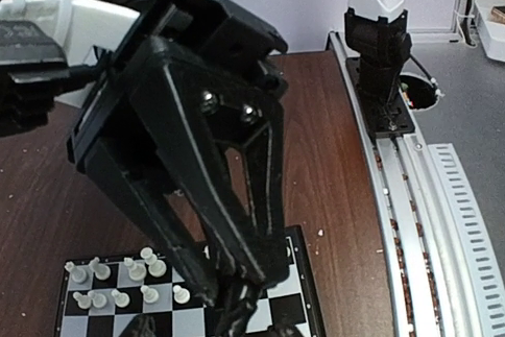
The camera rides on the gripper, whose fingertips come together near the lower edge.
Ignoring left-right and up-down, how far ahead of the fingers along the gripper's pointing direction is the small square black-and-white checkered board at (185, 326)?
14.7 centimeters ahead.
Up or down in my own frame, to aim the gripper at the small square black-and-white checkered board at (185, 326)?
The gripper should go down.
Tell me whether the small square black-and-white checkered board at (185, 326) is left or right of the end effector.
Confirmed: left.
